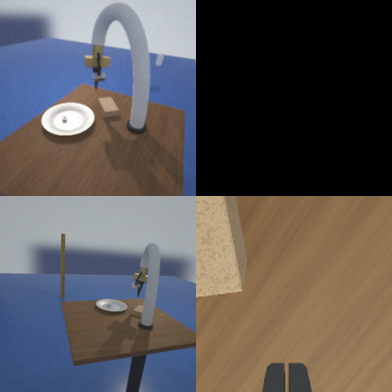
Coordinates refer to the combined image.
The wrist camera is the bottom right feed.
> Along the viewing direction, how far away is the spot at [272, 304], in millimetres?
213 millimeters.
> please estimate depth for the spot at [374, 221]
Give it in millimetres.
194 millimeters.
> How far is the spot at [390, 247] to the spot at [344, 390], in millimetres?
86 millimeters.
